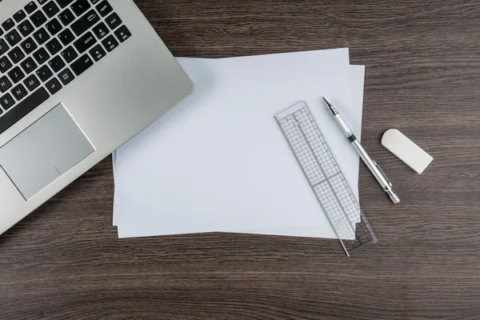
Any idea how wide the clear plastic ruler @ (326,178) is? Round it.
0.04 m
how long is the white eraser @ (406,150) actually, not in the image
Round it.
0.07 m
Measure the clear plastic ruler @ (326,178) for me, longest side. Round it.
0.19 m
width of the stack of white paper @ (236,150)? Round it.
0.25 m
